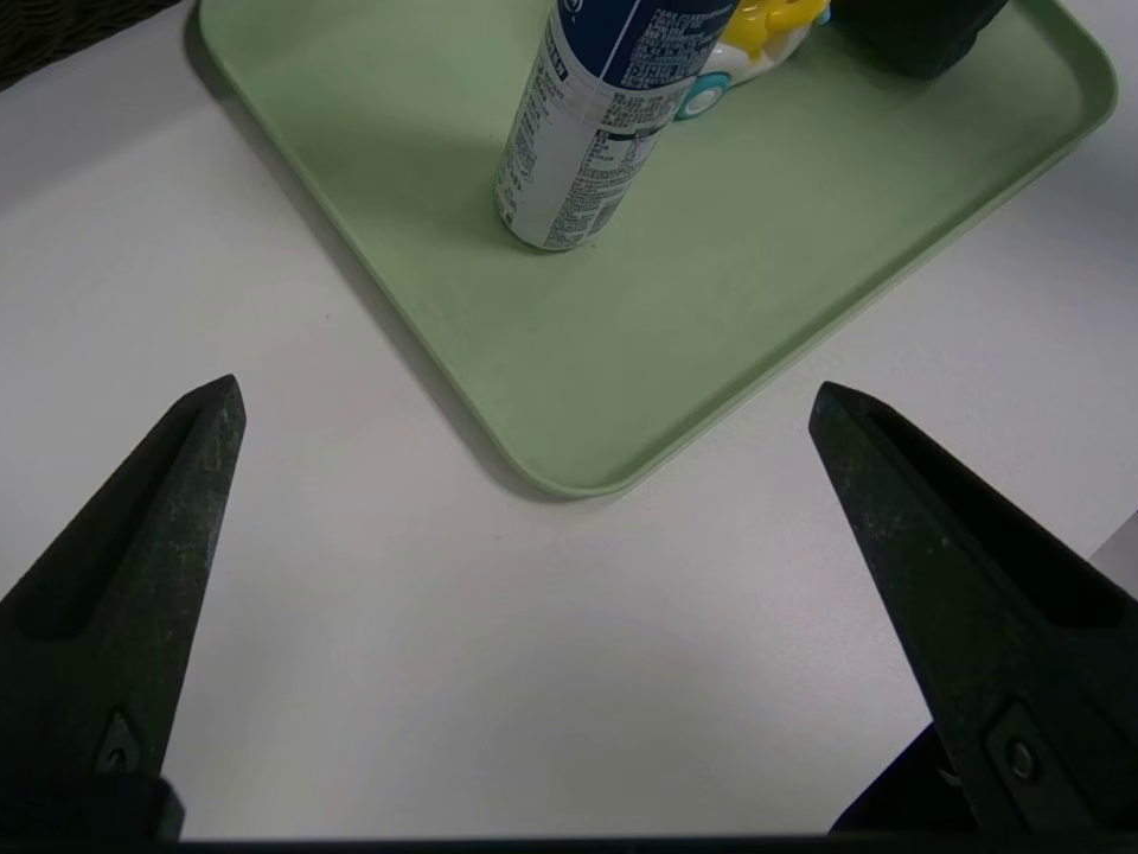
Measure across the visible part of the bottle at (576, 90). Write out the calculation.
Real span ≈ 4.4 cm
Opposite edges: (533, 66), (656, 135)
Apparent span = √((656 − 533)² + (135 − 66)²) = 141 px
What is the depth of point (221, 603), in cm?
26.1
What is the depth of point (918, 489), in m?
0.095
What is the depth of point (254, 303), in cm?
29.2
